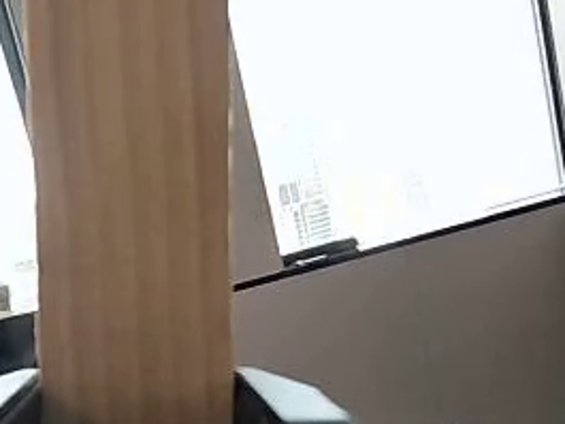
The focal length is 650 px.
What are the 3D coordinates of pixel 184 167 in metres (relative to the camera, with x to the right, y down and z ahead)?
(-0.014, -0.007, 0.097)

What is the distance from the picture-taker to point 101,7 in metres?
0.10

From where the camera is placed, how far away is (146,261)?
0.09 m

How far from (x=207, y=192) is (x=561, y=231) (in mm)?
1707

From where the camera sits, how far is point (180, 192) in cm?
9.6

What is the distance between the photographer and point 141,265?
3.69 inches

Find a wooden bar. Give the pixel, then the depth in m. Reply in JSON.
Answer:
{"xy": [126, 120], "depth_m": 0.096}

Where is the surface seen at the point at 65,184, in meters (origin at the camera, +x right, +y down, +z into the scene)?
(-0.032, -0.004, 0.093)

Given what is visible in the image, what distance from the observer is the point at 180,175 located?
0.317 ft

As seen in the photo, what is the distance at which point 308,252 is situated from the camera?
5.281 ft

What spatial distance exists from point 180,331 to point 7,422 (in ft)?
0.10

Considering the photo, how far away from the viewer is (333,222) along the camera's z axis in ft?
5.65

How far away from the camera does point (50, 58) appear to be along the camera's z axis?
9.6cm

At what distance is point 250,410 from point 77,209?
0.04m
